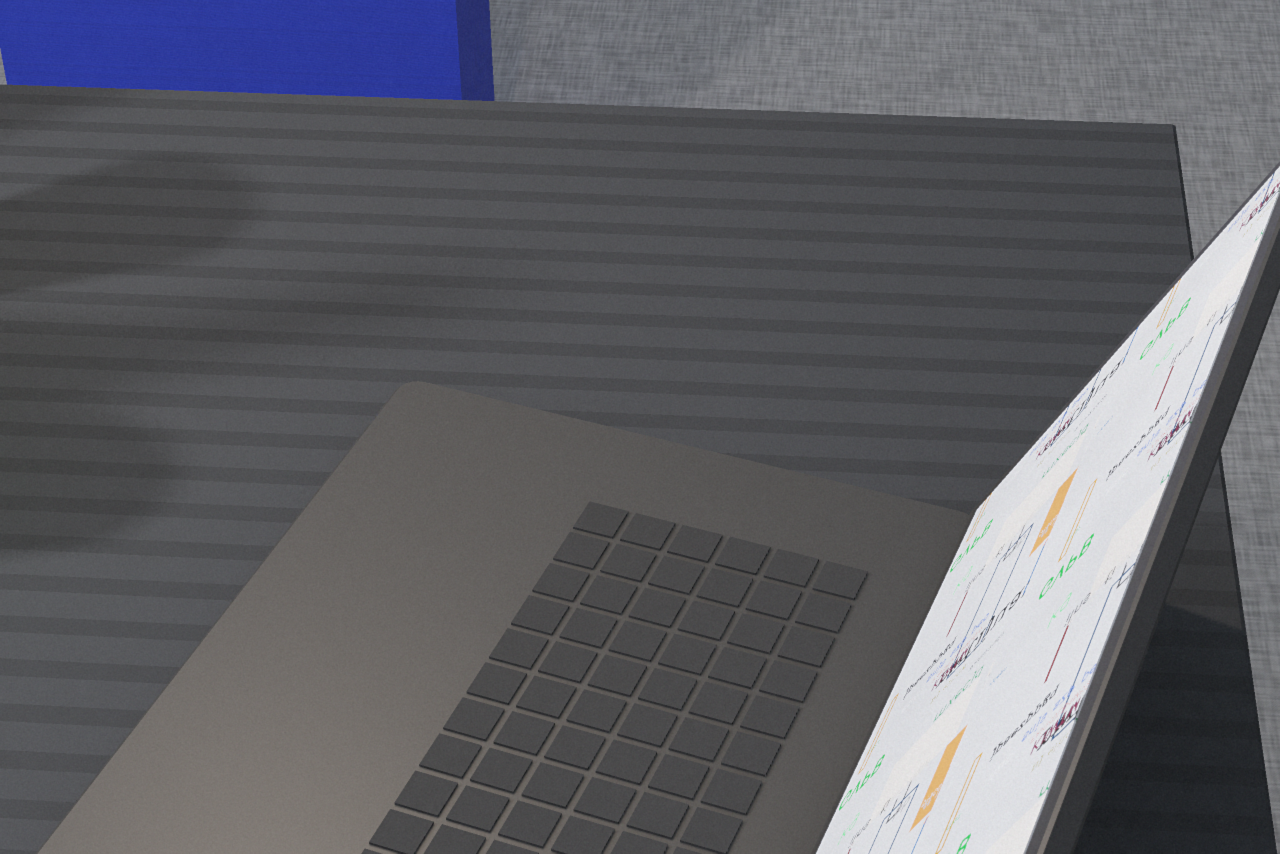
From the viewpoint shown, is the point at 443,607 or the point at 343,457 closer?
the point at 443,607

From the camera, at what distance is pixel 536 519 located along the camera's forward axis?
0.994 metres

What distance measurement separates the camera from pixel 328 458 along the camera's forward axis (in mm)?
1044

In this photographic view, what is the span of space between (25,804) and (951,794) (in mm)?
347

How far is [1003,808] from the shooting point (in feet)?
2.142

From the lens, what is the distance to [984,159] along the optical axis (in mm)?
1209

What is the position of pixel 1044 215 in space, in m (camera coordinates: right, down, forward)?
(0.180, -0.094, 1.173)

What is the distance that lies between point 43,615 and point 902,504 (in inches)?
12.74

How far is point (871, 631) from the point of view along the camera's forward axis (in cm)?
94.3

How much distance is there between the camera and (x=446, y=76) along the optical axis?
2.487 metres

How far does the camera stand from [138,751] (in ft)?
2.955

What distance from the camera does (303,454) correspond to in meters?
1.046

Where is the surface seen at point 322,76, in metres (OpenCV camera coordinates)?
(-0.302, -0.333, 2.499)

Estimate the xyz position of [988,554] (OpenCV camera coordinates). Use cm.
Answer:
(11.9, 4.4, 89.9)

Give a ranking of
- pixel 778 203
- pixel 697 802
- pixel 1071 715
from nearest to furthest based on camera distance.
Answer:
pixel 1071 715 < pixel 697 802 < pixel 778 203

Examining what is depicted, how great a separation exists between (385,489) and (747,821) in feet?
0.719

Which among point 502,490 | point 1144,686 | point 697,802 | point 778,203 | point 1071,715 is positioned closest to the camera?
point 1071,715

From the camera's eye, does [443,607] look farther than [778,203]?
No

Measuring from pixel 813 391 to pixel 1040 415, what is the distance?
0.092 metres

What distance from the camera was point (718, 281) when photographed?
1136 mm

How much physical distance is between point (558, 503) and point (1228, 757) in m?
0.266

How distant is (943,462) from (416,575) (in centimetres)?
21.7
